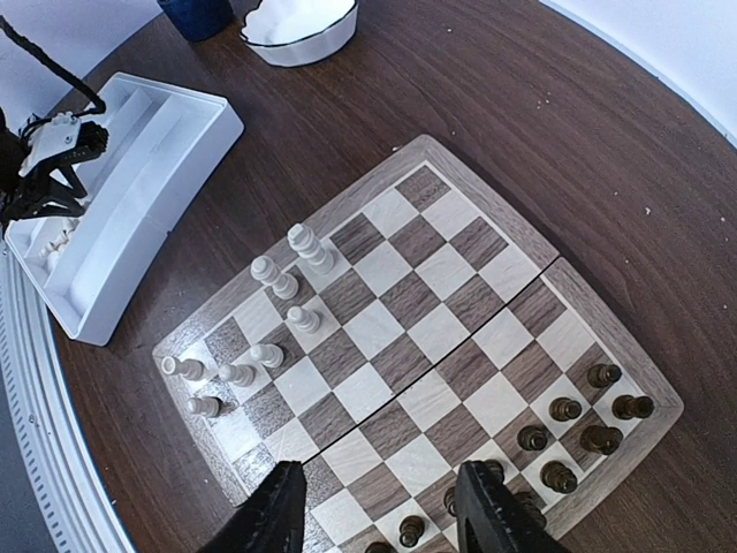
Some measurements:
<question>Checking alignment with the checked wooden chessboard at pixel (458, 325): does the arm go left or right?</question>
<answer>right</answer>
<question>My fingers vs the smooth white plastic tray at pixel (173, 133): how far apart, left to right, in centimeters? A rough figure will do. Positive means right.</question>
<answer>-23</answer>
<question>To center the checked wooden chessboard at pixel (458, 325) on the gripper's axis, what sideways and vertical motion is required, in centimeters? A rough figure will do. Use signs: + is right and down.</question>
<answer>5, 4</answer>
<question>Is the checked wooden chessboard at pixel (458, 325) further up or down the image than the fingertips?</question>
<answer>up</answer>
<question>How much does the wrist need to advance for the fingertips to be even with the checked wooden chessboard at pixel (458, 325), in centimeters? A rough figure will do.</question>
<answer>15</answer>
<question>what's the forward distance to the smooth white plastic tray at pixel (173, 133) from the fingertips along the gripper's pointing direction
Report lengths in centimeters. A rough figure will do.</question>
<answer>36</answer>
